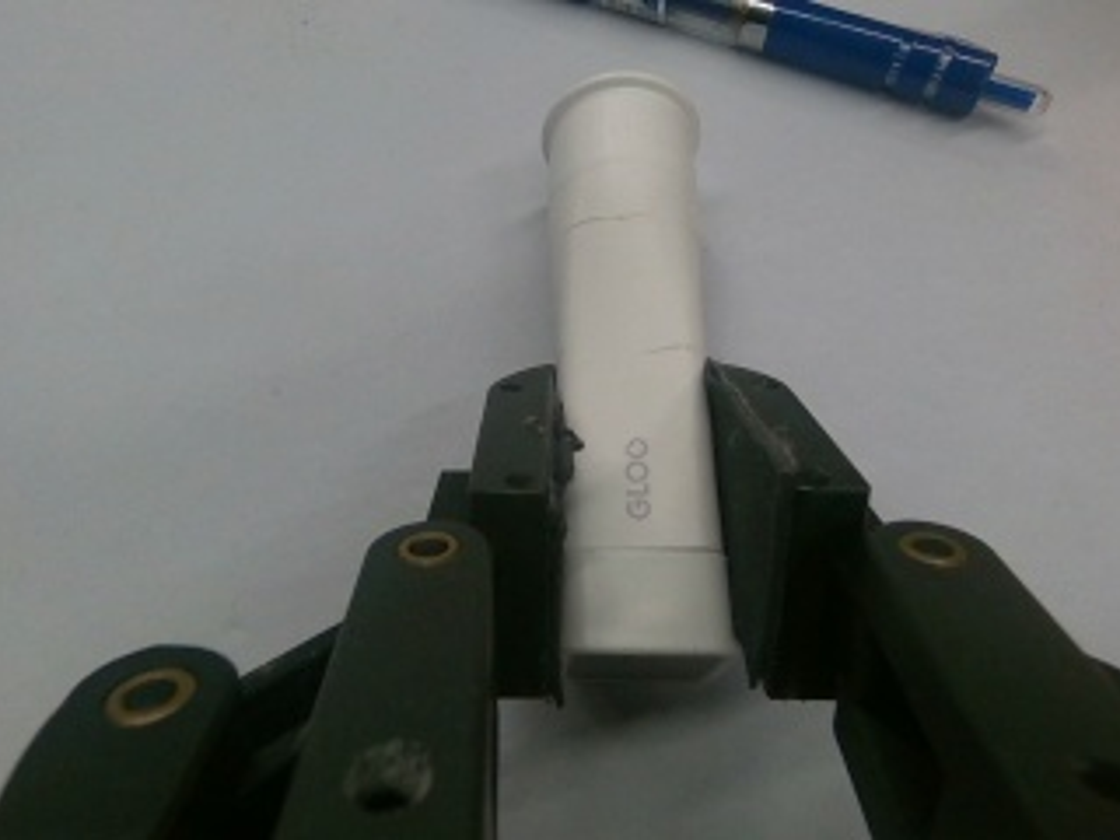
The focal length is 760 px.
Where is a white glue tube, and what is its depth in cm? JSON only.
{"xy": [649, 631], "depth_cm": 7.4}
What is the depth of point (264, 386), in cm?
12.3
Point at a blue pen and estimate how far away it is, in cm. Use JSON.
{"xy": [880, 57], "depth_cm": 14.6}
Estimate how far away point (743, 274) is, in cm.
13.1
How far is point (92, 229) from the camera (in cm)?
14.4
